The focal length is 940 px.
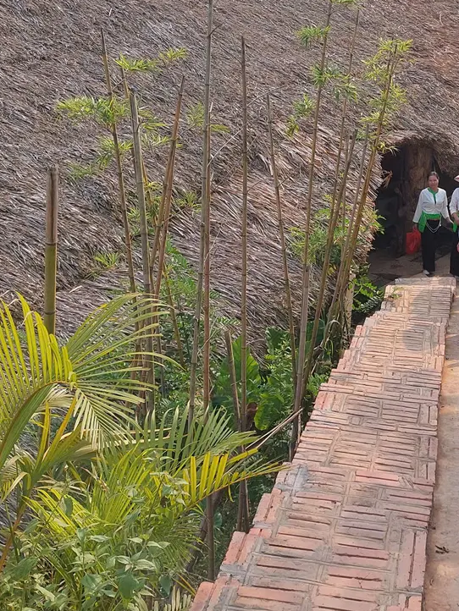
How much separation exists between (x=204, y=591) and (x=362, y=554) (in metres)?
0.49

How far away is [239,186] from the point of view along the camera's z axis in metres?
6.76

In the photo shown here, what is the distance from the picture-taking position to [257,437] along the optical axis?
199 inches

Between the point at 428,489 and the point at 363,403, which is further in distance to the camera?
the point at 363,403

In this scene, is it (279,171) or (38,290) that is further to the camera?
(279,171)

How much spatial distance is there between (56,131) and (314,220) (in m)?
1.85

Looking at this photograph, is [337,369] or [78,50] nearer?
[337,369]

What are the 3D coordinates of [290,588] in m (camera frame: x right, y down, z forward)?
(0.17, 0.76, 2.70)

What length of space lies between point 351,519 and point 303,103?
8.91 feet

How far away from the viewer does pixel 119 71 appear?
23.0 ft

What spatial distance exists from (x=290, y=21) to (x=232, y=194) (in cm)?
340

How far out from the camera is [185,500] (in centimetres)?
263

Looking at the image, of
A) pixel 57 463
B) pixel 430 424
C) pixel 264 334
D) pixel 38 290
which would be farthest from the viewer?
pixel 264 334

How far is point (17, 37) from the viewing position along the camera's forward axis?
22.9ft

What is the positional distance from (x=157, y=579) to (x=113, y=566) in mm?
357

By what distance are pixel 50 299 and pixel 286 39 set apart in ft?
22.5

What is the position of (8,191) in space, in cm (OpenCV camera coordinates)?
(-130, -68, 561)

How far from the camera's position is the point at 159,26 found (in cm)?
811

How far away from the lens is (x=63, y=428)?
2.47m

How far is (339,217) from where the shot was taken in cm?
635

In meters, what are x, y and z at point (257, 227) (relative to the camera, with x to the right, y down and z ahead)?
(0.19, -0.55, 6.53)

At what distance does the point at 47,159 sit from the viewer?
5.97 meters

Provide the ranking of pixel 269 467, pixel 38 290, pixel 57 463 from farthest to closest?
pixel 38 290 → pixel 269 467 → pixel 57 463
